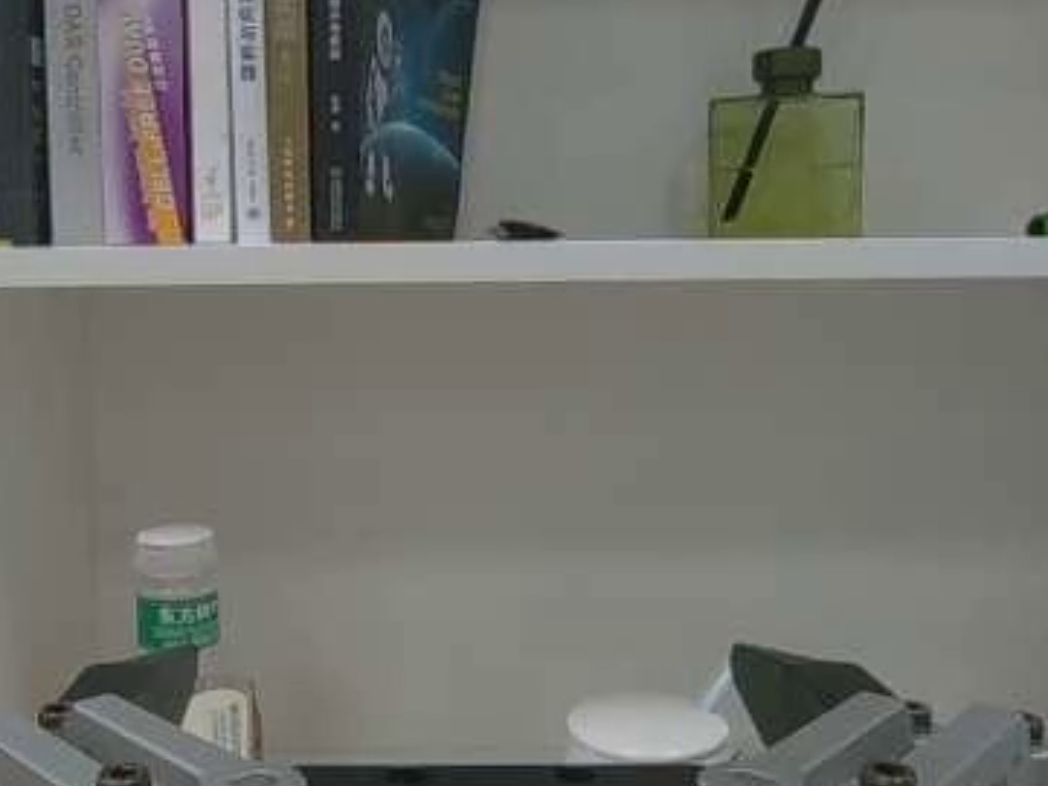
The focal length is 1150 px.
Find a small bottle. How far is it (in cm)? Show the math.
Location: (793, 187)
Opposite edges: (709, 142), (860, 142)
Apparent size = 860 − 709 = 151 px
True size ≈ 8.7 cm
Distance from the camera = focal length × true size / apparent size = 1150 × 8.7 / 151 = 66.3 cm
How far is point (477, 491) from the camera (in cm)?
77.5
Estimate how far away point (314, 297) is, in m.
0.760
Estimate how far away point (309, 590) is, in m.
0.784
